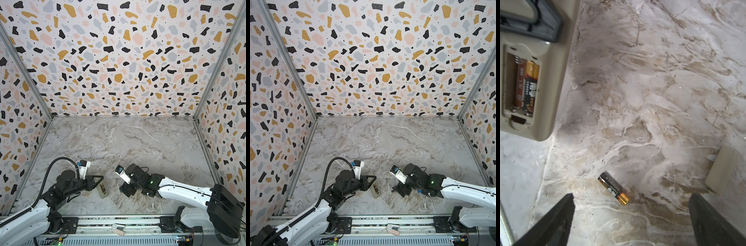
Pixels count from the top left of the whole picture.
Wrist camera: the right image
* **Up/down to aim the fingers at the batteries @ x=529, y=89 (camera frame):** Up
* **fingertip approach offset of the remote control @ x=523, y=119:** 5.2 cm
* **left or right from the fingertips to the batteries @ x=529, y=89:** Left
* **the loose battery cover @ x=719, y=171 left/right of gripper:** Right
* **forward distance from fingertips along the gripper's pointing direction to the loose battery cover @ x=719, y=171:** 6.5 cm
* **the remote control @ x=523, y=119 L-R distance from jaws:** 9.6 cm to the left
